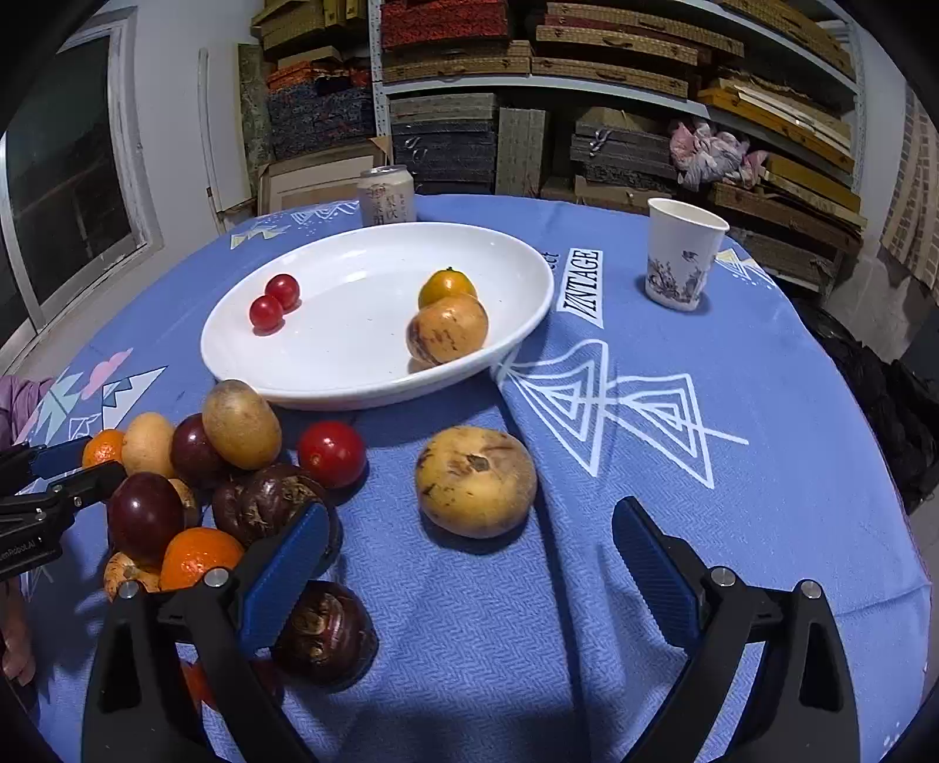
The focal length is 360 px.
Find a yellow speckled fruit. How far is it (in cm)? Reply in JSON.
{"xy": [476, 482], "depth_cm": 12.2}
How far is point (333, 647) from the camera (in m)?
0.090
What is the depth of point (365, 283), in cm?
29.3
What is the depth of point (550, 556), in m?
0.132
